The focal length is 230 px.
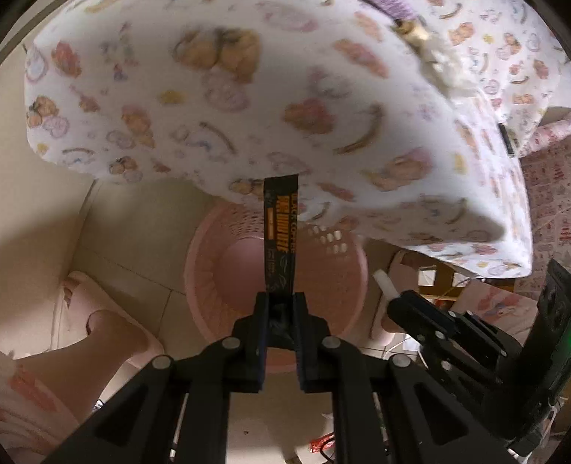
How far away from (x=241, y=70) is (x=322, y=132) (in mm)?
47

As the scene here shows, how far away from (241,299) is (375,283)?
14.06 inches

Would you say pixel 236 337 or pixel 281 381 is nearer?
pixel 236 337

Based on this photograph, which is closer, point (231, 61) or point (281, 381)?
point (231, 61)

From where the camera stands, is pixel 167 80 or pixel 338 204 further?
pixel 338 204

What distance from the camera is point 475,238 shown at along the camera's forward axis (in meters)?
0.147

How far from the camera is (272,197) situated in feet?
0.356

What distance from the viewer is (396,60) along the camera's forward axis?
0.327 ft

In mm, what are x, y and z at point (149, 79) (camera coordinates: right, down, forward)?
(-65, -74, 78)

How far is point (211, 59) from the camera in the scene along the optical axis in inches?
2.67

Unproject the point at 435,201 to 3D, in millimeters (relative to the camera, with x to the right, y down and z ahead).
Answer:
(97, -20, 124)

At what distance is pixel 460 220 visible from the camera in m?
0.132

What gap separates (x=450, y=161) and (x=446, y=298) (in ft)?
1.749

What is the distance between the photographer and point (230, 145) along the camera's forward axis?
0.138 metres

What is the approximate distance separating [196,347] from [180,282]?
14.5cm

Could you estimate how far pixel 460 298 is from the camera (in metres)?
0.360

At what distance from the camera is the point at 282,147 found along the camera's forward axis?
0.403 feet

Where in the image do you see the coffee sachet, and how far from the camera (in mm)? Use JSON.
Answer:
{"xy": [281, 234], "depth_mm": 117}
